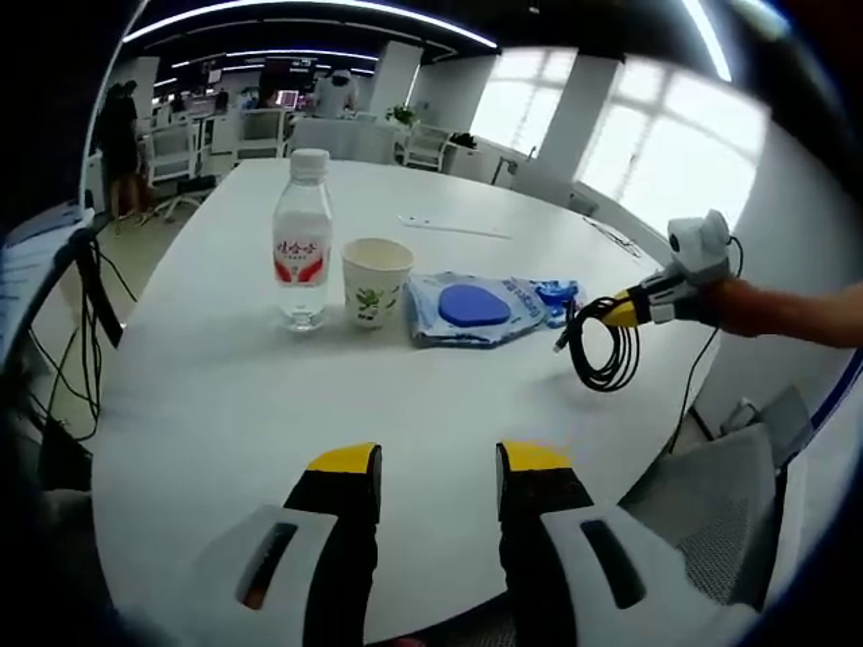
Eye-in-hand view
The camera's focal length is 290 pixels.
Query: What's the grasp width for the paper cup seen at <374, 281>? [cm]
Result: ~6.2 cm.
Query: Q: distance between the white table seen at <202, 405> and the paper cup seen at <374, 281>? [cm]
Result: ~19.9 cm.
Query: What would a ruler say the paper cup seen at <374, 281> is, lengthwise? [cm]
Result: ~9.6 cm.
Query: What's the depth of the white table seen at <202, 405> in this frame? [cm]
Result: ~17.3 cm.
